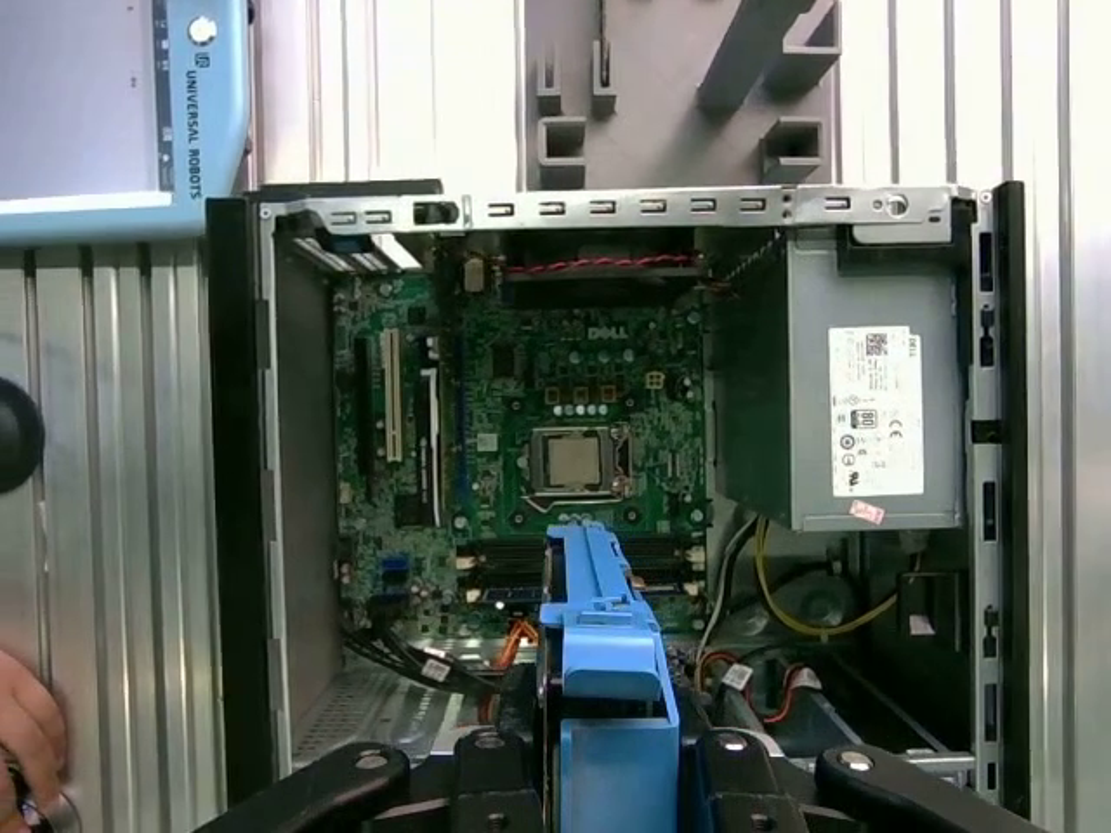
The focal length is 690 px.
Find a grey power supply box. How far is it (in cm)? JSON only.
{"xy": [839, 394], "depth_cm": 31.5}
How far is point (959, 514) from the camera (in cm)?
31.5
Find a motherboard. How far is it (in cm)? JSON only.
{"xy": [495, 420], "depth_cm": 45.5}
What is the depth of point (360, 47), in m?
0.462
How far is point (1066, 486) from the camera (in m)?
0.472
